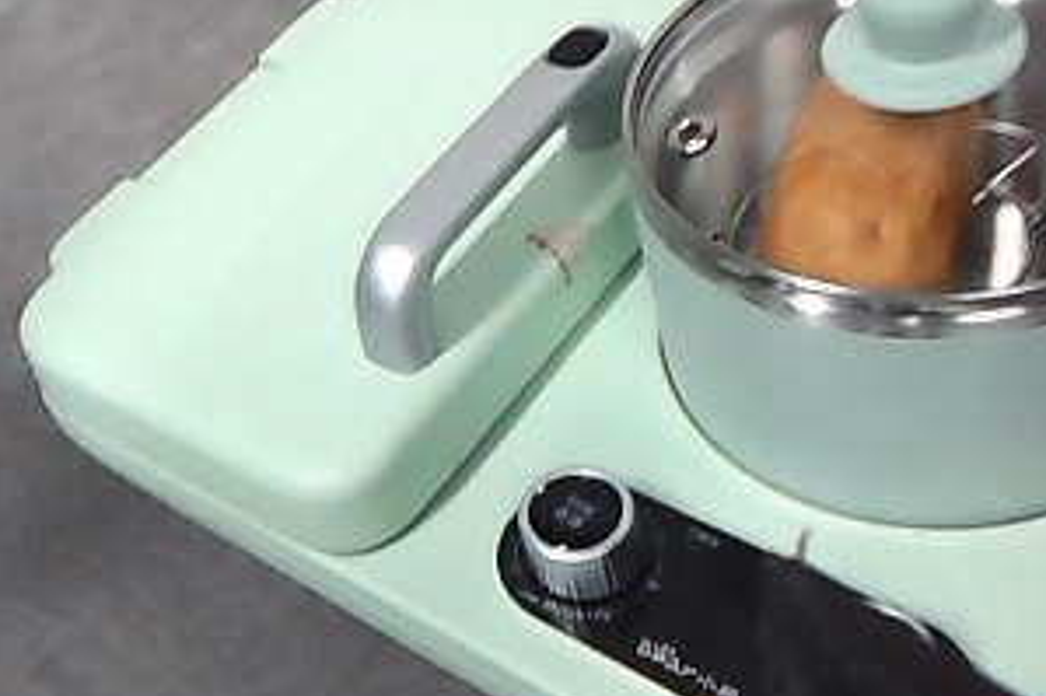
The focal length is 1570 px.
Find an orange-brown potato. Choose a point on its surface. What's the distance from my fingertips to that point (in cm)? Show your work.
Where the fingertips would meet: at (310, 618), depth ≈ 12.3 cm
Orange-brown potato: at (872, 183), depth ≈ 41.5 cm
Forward = object depth - fingertip depth = 41.5 - 12.3 = 29.2 cm
Right of the fingertips ≈ 15.0 cm
Down from the fingertips ≈ -4.4 cm
Straight-line distance = √(forward² + right² + down²) = √(29.2² + 15.0² + (-4.4)²) = 33.1 cm
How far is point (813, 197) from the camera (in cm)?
42.1
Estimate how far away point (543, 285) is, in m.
0.498
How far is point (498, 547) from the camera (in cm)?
46.1
